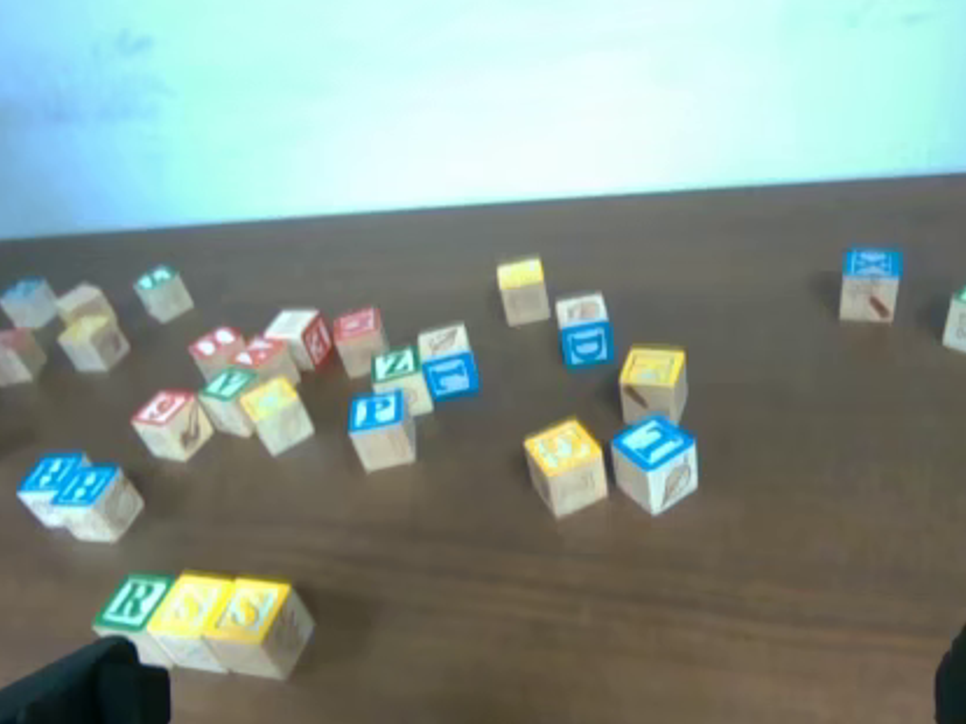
(1) Which way should the yellow cube located at (652, 377) slide to reach the nearer side edge of the photo, left or right?
Solution: right
(2) Say someone nudges the yellow cube located at (652, 377) straight away from the middle of the picture. Would it slide right or left?
Solution: right
(3) Is the left half of the image free of the yellow-faced cube located at (257, 636)?
Solution: no
